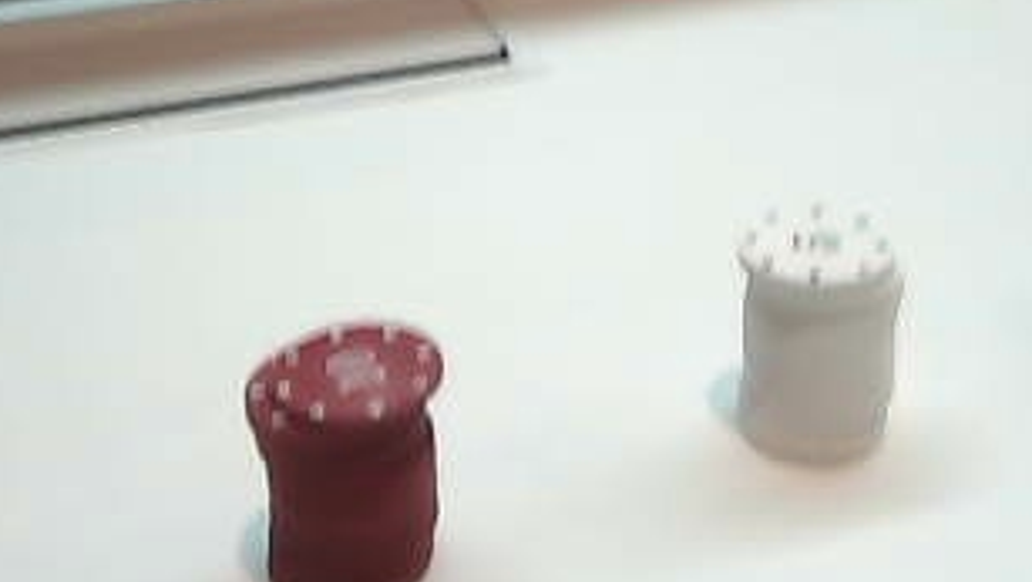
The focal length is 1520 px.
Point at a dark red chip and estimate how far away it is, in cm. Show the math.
Position in the image: (337, 398)
Edge pixels: (267, 464), (435, 464)
Apparent size = 435 - 267 = 168 px
Actual size ≈ 3.7 cm
Depth = focal length * actual size / apparent size = 1520 * 3.7 / 168 = 33.5 cm
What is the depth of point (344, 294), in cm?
47.4
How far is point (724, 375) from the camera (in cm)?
42.3
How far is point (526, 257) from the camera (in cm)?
48.8
